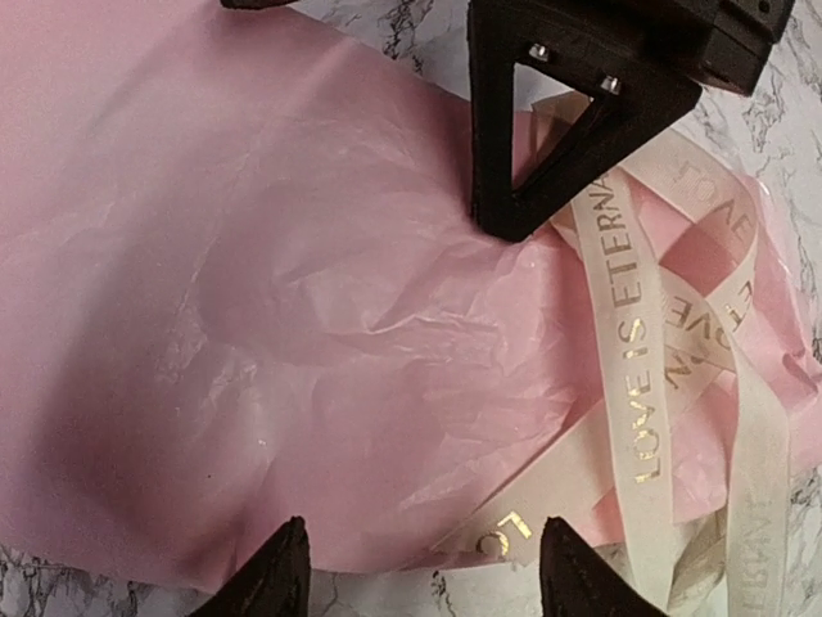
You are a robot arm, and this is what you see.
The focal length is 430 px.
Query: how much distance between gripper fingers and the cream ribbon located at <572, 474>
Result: 5.4 cm.
